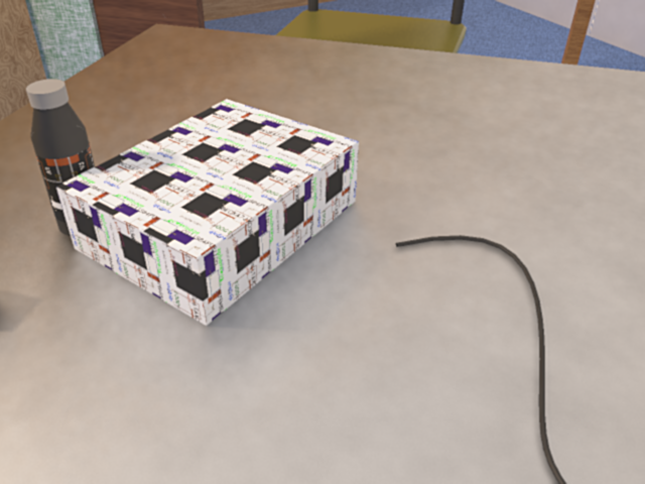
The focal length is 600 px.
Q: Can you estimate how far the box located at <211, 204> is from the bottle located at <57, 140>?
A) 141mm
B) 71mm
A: A)
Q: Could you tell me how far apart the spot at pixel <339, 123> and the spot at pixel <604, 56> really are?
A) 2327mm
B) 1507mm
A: A)
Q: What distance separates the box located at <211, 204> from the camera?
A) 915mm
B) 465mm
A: B)
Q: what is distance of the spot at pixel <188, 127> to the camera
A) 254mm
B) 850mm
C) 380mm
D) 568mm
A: D)
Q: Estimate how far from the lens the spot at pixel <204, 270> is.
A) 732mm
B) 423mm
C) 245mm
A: B)
